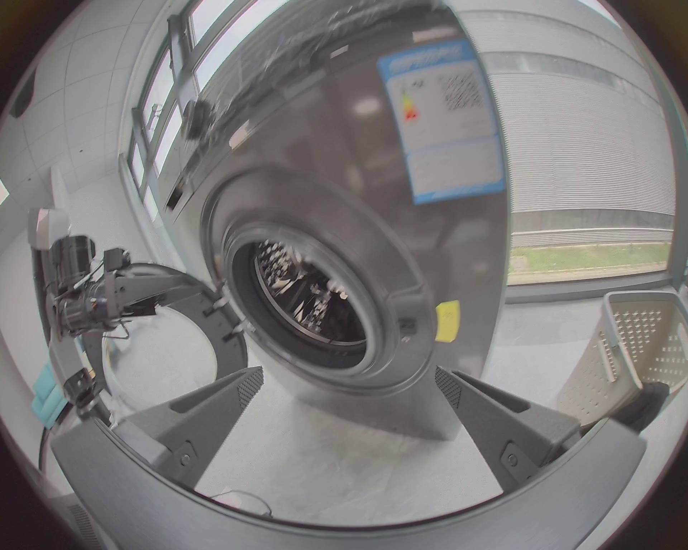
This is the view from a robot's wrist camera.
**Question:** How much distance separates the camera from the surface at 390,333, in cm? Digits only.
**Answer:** 22.8

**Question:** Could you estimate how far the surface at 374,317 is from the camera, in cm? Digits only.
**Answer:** 22.4

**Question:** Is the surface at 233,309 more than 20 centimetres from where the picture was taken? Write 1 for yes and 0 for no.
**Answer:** 1

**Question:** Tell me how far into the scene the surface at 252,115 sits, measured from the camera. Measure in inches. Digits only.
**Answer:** 5.4

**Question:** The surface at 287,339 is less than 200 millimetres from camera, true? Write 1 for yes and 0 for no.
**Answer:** 0

